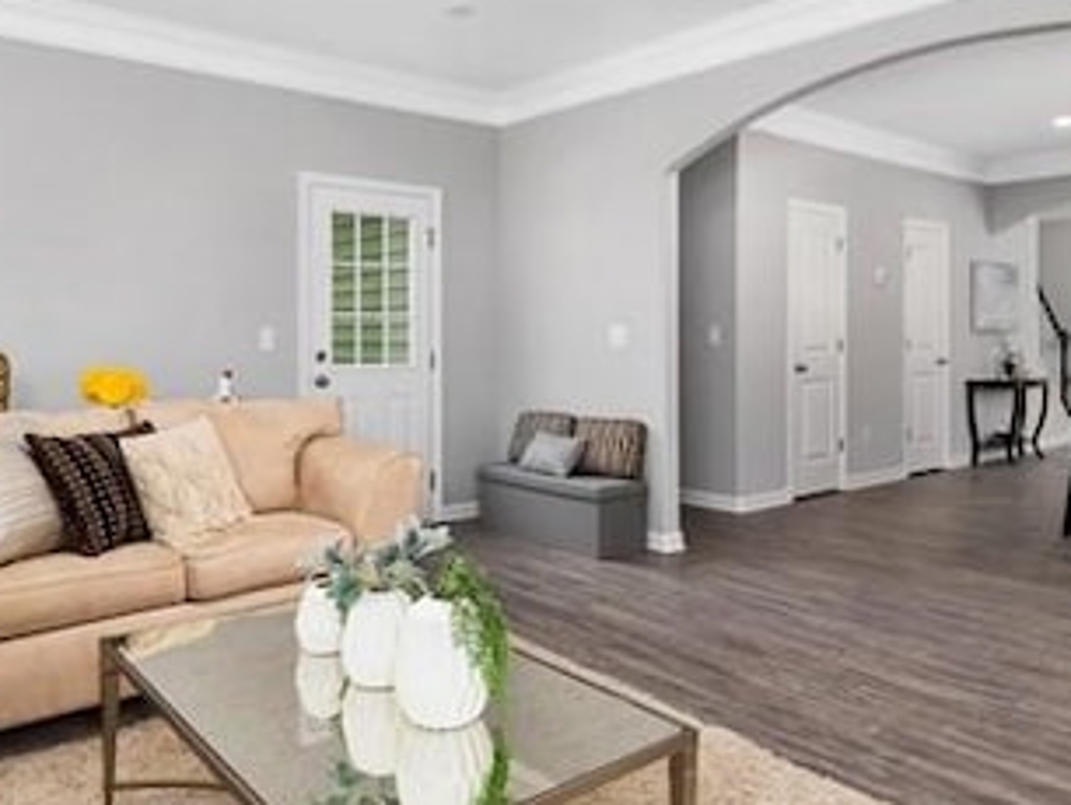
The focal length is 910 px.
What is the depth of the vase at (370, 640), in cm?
179.3
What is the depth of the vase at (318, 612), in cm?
200.1
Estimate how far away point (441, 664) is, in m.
1.655
